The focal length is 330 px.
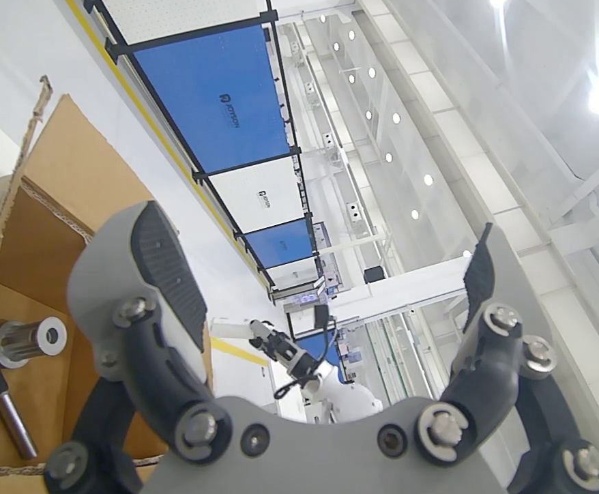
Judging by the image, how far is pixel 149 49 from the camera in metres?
2.20

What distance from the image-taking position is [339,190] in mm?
7592

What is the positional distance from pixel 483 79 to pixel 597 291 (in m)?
3.80

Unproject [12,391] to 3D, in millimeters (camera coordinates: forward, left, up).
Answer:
(423, 353, -178)

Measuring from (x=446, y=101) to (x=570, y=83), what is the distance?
8.024 ft

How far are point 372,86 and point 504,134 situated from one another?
3.74m

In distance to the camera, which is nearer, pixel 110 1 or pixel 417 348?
pixel 110 1

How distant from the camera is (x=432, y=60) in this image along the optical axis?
19.955 ft

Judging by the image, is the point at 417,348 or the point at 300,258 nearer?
the point at 300,258

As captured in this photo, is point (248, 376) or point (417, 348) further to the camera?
point (417, 348)

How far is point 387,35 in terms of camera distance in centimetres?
647.8

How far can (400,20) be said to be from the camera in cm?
643.0

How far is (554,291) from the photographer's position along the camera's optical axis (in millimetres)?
4659

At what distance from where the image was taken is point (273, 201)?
408.9cm

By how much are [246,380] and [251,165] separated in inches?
88.87

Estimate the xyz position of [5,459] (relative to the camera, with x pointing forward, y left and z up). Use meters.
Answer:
(0.391, 0.335, -0.242)

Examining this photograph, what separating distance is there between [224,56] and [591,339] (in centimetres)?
590.1

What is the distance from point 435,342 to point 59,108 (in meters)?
7.96

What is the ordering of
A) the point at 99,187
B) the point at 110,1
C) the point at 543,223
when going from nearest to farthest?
the point at 99,187 < the point at 110,1 < the point at 543,223

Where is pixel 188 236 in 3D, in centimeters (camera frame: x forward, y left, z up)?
(290.3, 96.0, 9.6)

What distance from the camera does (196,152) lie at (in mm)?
3116

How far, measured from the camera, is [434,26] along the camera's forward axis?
5.60 metres

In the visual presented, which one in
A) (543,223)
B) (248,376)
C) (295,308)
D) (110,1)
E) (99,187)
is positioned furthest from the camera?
(295,308)
